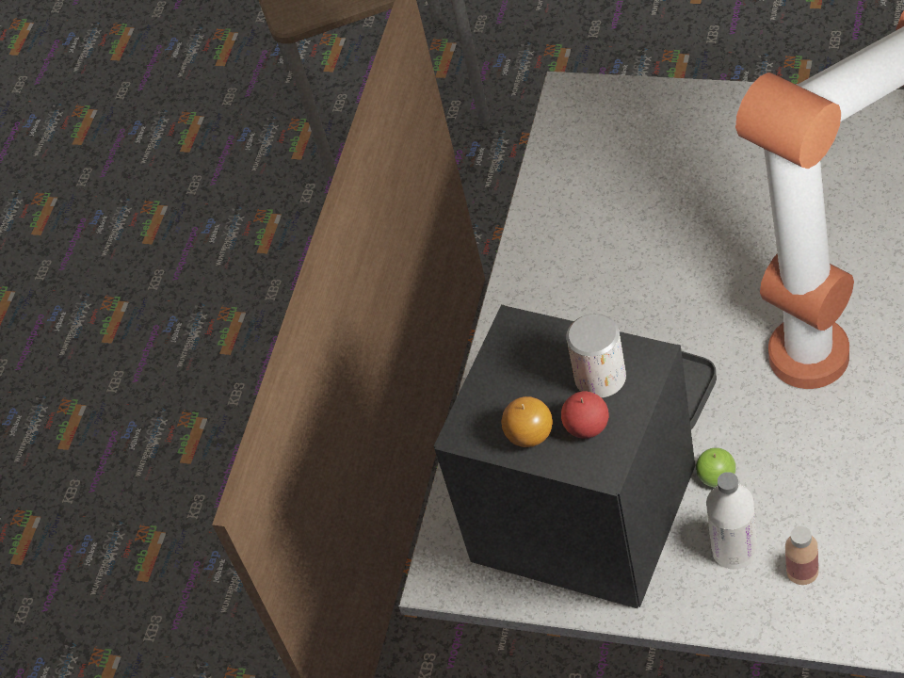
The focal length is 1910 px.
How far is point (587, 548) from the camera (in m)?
2.788
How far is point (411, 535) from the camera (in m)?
3.814
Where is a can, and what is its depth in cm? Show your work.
Location: (596, 355)
Endpoints: (589, 315), (603, 397)
Apparent size = sqrt((603 - 589)**2 + (397 - 315)**2) = 83 px
Physical size ~ 12.3 cm
Distance from the camera = focal length * physical size / apparent size = 1910 * 12.3 / 83 = 283.0 cm
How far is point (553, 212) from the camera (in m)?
3.378
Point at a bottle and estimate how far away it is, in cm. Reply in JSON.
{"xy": [801, 556], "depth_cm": 279.8}
